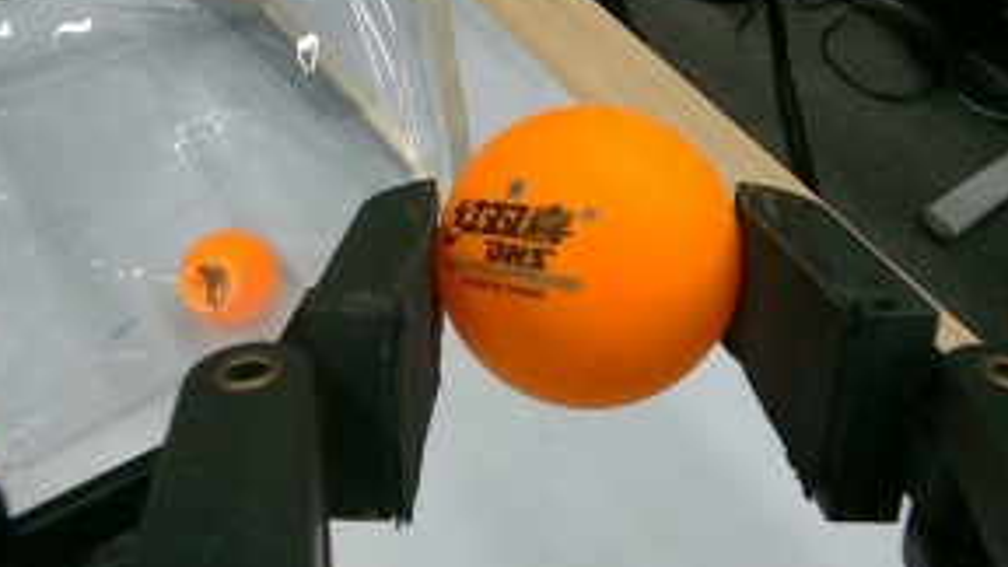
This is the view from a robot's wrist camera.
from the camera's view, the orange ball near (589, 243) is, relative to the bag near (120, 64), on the right.
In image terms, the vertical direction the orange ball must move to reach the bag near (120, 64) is up.
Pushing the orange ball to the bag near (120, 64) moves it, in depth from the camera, farther
